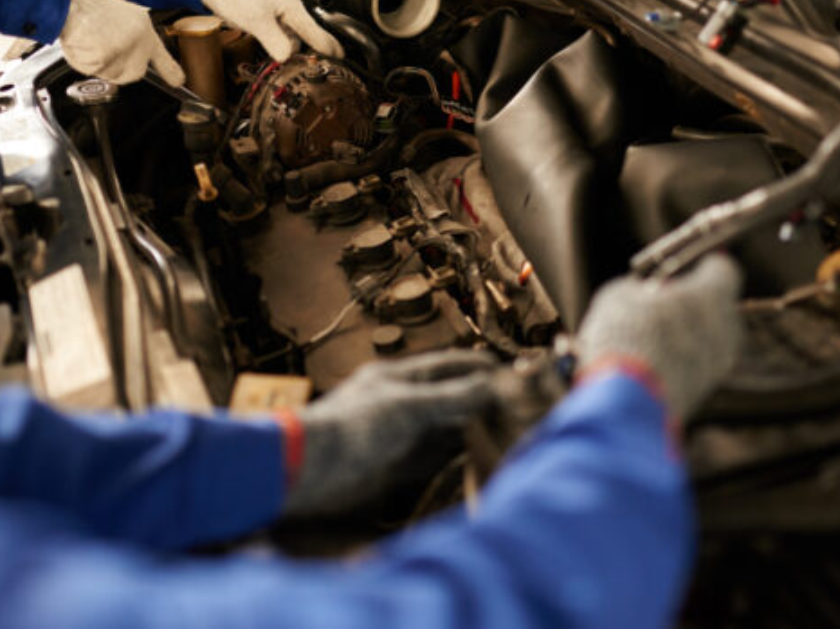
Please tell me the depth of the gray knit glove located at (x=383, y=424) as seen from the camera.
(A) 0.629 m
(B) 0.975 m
A

